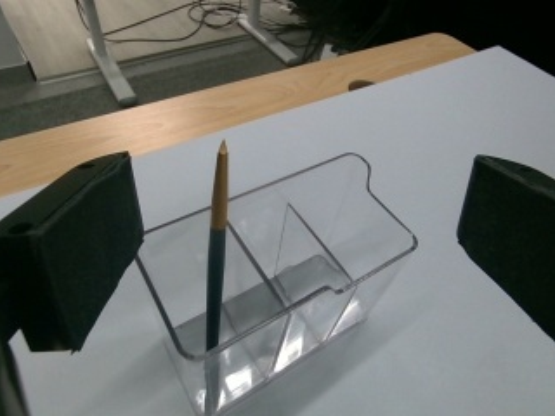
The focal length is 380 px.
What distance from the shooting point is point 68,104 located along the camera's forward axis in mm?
1404

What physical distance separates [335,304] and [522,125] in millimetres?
391

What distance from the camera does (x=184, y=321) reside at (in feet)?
0.783

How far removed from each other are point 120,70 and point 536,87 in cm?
155.4

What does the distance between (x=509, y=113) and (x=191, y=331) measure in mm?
436

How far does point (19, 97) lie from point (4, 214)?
4.647 ft

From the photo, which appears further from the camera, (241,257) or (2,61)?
(2,61)

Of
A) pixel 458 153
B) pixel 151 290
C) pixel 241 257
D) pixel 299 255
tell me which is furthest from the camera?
pixel 458 153

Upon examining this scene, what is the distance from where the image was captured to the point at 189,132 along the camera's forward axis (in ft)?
1.299

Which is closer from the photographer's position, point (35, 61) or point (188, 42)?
point (35, 61)

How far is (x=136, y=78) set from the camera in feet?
5.132

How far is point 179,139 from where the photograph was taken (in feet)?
1.271

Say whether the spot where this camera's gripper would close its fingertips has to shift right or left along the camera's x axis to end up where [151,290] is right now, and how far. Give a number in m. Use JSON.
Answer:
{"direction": "left", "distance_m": 0.054}

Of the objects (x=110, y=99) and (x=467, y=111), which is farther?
(x=110, y=99)

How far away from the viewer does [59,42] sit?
1667mm

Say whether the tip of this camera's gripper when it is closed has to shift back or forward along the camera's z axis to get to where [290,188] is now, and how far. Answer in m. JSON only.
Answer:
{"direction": "forward", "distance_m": 0.089}

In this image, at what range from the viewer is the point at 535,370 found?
0.798ft

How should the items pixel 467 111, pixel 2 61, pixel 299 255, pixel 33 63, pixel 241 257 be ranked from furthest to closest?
pixel 33 63
pixel 2 61
pixel 467 111
pixel 299 255
pixel 241 257

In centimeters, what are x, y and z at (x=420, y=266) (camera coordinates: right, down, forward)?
(11.0, 4.5, 28.9)

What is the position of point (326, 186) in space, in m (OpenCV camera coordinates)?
(0.028, -0.012, 0.215)

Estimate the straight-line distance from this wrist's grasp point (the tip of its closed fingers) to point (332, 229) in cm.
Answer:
14.3

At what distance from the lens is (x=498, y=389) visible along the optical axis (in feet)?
0.763

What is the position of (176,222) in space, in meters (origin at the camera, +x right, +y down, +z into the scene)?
(-0.045, 0.007, 0.166)

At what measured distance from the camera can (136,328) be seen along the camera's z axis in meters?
0.235

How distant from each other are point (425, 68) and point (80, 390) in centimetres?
54.9

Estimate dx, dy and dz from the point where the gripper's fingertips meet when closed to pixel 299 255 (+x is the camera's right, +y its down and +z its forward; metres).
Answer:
(0.008, 0.033, 0.118)

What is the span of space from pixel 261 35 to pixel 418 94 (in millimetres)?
1589
